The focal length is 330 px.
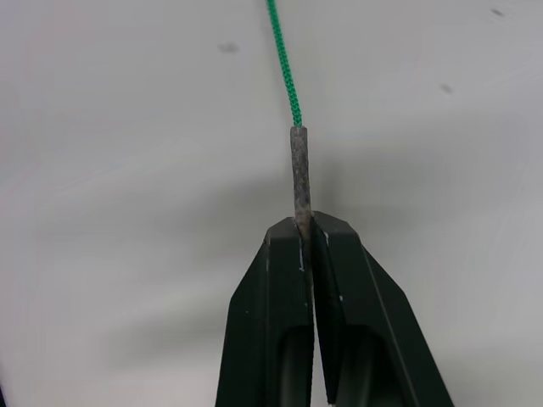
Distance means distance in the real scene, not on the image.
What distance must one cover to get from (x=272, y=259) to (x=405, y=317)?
1.11 inches

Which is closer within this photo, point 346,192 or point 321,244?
point 321,244

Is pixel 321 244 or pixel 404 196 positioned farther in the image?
pixel 404 196

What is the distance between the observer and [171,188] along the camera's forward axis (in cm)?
11.0

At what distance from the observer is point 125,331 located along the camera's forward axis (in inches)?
4.12

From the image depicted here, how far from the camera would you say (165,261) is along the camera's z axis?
0.352ft

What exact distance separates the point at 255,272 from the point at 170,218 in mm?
48

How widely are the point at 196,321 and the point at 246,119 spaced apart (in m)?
0.067

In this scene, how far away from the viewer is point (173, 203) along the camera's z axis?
0.109m

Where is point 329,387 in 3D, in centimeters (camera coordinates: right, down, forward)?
(1.2, 4.1, 7.1)

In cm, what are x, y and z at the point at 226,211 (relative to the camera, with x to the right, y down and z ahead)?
(-1.5, 0.4, 10.8)

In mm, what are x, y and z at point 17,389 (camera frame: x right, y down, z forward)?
(-80, 59, 103)

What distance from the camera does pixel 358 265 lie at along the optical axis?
6.9 centimetres

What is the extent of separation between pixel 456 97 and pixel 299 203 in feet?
0.232

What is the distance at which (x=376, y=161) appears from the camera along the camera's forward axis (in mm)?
112

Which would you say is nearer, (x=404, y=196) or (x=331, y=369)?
(x=331, y=369)

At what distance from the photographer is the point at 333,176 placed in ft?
0.361

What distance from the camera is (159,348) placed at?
10.3cm

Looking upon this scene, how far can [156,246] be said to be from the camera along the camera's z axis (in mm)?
108

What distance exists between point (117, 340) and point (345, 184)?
0.291ft

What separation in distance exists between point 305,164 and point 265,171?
0.013 meters
